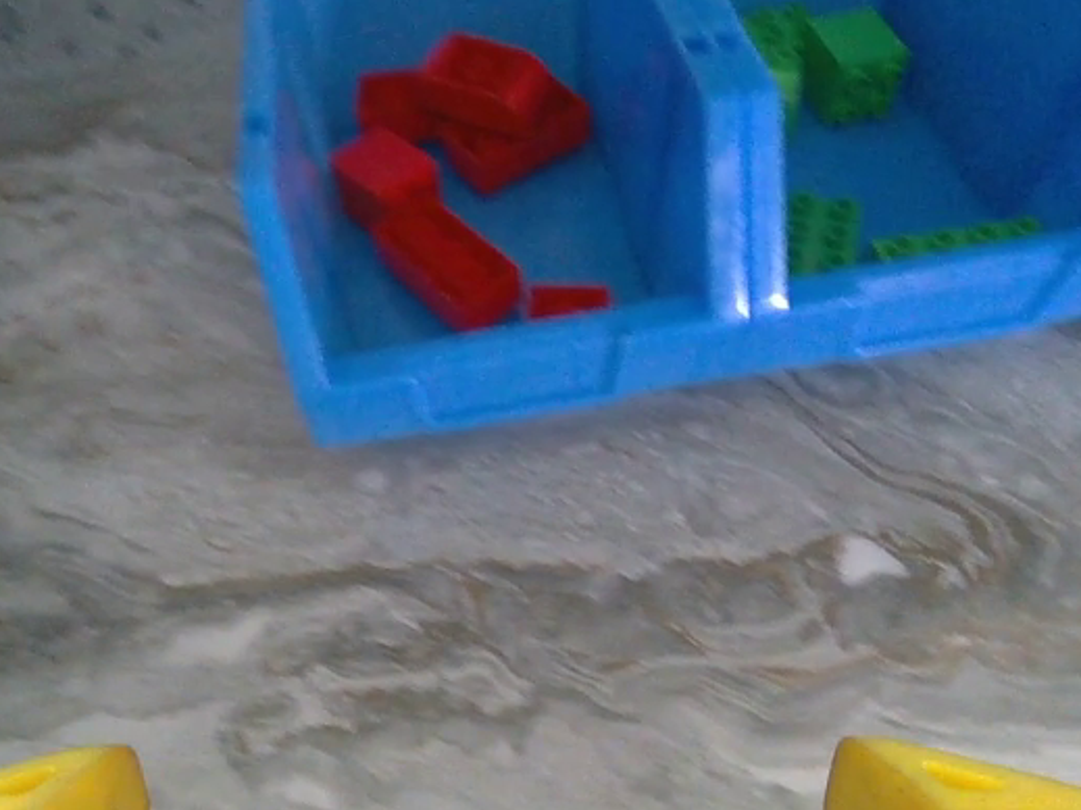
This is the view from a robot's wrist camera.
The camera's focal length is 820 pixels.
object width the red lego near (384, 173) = 4 centimeters
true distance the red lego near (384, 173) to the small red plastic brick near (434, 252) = 5 centimeters
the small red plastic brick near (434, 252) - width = 4 centimeters
